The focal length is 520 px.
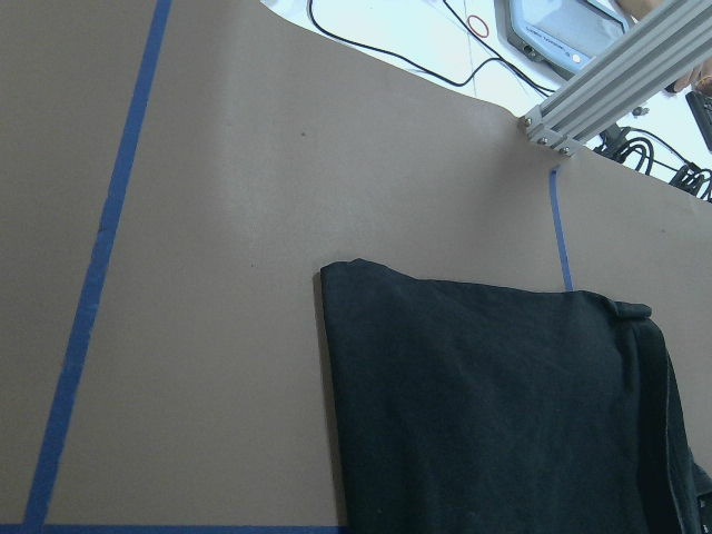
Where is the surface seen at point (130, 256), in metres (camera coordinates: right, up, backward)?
(-0.136, 0.008, -0.312)

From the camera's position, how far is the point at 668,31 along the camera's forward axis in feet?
1.40

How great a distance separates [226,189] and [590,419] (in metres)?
0.34

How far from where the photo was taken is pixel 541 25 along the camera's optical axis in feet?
2.72

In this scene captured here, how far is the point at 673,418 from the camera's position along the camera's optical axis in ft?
1.50

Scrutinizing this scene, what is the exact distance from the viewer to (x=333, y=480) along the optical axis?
32.0cm

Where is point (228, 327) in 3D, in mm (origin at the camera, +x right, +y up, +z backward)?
(-80, -36, -324)

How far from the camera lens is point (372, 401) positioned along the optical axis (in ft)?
1.12

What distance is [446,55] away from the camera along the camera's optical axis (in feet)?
2.39

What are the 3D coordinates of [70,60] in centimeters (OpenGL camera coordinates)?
(-19.0, 13.9, -34.2)

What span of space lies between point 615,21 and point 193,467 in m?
1.06

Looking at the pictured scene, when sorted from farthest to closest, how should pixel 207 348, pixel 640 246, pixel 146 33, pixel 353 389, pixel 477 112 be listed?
pixel 640 246 > pixel 477 112 > pixel 146 33 > pixel 353 389 > pixel 207 348

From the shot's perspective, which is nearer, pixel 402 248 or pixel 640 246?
pixel 402 248

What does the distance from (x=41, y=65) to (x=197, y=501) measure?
0.29 m

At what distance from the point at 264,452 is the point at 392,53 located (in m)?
0.55

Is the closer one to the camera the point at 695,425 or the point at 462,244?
the point at 462,244

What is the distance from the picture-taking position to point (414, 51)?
698 millimetres

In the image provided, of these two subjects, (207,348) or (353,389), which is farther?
(353,389)

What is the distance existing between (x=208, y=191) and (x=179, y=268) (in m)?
0.06

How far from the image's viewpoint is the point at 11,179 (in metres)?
0.30

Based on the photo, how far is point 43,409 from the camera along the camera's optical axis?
0.26 meters

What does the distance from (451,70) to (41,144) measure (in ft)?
1.82

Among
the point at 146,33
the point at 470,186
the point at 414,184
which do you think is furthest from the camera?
the point at 470,186
